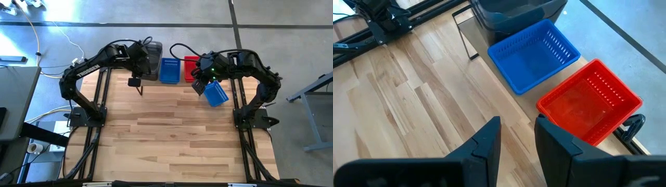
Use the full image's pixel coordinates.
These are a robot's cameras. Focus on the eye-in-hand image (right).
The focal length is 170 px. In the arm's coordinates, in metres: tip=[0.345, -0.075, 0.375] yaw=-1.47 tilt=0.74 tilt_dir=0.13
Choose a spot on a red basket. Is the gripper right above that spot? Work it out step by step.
Red basket: pixel (588, 104)
Going straight down, the gripper lands at: (510, 153)
Gap right in the image ≈ 0.164 m
Gap up in the image ≈ 0.090 m
Image right, in the arm's axes = (cos(yaw), sin(yaw)) = (cos(-1.47), sin(-1.47)) = (0.101, -0.995)
Image up, in the arm's axes = (-sin(yaw), cos(yaw)) = (0.995, 0.101)
Move = gap right × image right + gap up × image up = 0.164 × (0.101, -0.995) + 0.090 × (0.995, 0.101) = (0.106, -0.154) m
New position = tip + move = (0.345, -0.075) + (0.106, -0.154) = (0.451, -0.229) m
Distance to move = √(0.106² + (-0.154)²) = 0.187 m
Lined up (within 0.02 m)? 0.187 ≥ 0.02, so no
